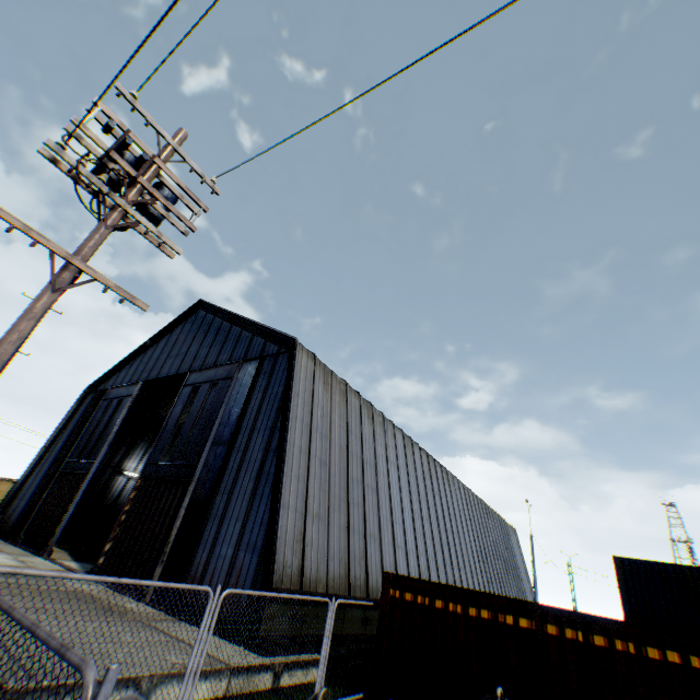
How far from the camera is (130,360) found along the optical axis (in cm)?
2772

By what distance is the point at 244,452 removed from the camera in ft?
48.3

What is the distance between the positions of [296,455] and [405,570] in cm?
956

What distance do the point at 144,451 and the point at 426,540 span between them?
2620 centimetres

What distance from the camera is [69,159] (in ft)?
17.7

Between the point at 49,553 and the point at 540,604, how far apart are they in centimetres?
2349

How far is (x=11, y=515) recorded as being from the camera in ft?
79.0

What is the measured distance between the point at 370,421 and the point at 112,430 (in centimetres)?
1653

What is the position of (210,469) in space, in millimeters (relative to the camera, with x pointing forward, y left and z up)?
(15273, 6086, -5226)

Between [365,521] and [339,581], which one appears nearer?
[339,581]

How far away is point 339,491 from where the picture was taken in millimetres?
15188

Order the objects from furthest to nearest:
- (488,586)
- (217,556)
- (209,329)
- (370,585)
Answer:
(488,586), (209,329), (370,585), (217,556)

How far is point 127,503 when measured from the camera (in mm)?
17016

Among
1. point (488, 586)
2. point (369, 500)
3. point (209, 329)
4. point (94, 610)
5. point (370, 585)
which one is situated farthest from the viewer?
point (488, 586)

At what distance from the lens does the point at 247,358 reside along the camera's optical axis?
18.5 meters

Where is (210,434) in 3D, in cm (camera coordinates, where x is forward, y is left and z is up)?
(1628, 649, -394)

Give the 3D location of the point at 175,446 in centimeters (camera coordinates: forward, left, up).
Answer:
(1742, 868, -482)

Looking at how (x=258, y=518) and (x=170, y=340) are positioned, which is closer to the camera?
(x=258, y=518)

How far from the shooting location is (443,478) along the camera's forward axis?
28.1 metres

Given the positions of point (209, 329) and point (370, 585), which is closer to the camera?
point (370, 585)

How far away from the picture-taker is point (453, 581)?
74.5 ft

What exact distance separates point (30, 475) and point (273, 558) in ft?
86.1

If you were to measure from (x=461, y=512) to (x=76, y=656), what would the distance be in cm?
3163
